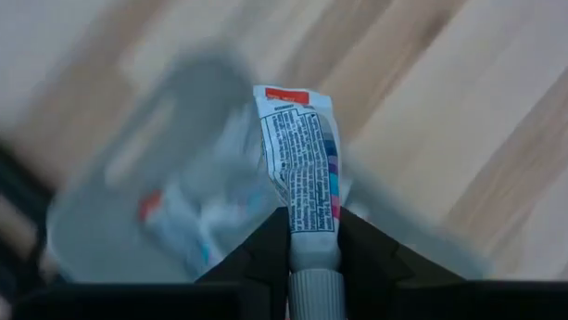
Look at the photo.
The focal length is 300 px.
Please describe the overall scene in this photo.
A dark gripper holds a printed tube in sharp focus near the centre of the view. Behind it, out of focus, a grey container with some pale items inside rests on a surface with a striped wood pattern.
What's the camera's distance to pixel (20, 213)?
Roughly 22.2 cm from the viewpoint.
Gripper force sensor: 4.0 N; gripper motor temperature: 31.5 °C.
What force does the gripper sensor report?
4.0 N.
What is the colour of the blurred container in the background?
The blurred container is grey.
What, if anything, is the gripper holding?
The gripper is holding a printed tube with a ribbed cap.
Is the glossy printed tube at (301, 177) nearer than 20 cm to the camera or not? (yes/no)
Yes.
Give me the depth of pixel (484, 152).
I'd estimate 22.6 cm.
